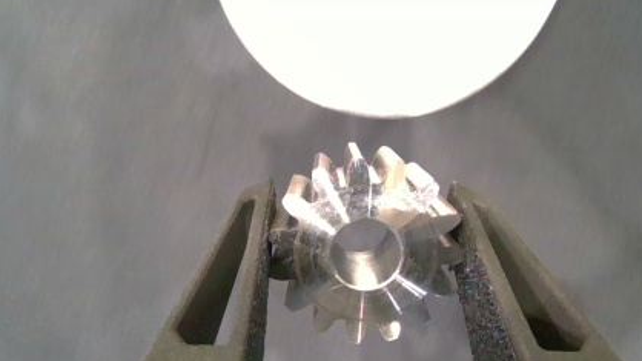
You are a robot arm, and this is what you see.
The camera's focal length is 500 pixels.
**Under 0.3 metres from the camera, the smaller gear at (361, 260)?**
Yes.

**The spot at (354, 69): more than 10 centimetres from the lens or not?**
Yes.

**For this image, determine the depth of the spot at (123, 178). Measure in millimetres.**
I'd say 207 millimetres.

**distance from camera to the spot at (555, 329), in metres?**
Estimated at 0.083 metres.

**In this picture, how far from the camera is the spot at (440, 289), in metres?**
Roughly 0.110 metres.

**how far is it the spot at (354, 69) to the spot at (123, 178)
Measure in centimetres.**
~10.5 centimetres

